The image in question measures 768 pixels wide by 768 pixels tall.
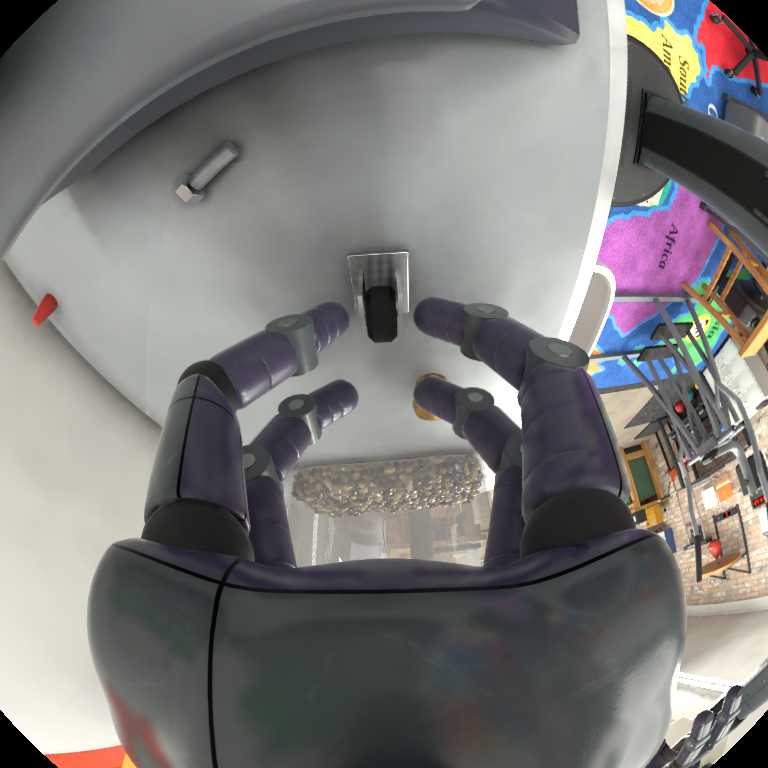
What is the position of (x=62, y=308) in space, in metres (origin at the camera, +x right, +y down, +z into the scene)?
(-0.249, -0.059, 0.134)

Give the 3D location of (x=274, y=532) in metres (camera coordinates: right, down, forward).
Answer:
(-0.036, 0.048, 0.086)

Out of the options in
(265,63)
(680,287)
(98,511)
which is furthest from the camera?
(680,287)

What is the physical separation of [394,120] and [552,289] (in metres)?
0.127

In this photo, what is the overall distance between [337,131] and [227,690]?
149 mm

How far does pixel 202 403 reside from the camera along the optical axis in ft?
0.222

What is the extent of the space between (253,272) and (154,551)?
14.5 centimetres

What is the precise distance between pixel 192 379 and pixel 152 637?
72mm

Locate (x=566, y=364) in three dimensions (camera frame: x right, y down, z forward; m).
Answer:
(0.053, -0.006, 0.077)

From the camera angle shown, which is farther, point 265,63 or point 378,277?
point 378,277

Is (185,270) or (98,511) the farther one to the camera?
(98,511)

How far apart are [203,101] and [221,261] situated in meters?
0.084

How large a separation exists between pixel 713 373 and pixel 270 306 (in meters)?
2.010

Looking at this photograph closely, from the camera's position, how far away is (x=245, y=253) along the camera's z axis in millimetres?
133

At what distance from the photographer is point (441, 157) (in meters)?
0.100

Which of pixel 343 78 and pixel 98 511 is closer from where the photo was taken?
pixel 343 78

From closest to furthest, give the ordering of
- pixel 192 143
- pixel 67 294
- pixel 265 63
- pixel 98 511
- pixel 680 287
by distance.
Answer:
pixel 265 63 < pixel 192 143 < pixel 67 294 < pixel 98 511 < pixel 680 287

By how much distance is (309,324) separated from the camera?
0.111 meters

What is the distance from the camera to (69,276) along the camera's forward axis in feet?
0.382

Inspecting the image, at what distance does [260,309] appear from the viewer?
16.4 centimetres

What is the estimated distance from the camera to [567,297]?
0.522 feet

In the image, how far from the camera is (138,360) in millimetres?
191

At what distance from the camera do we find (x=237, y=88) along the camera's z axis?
6.7 centimetres
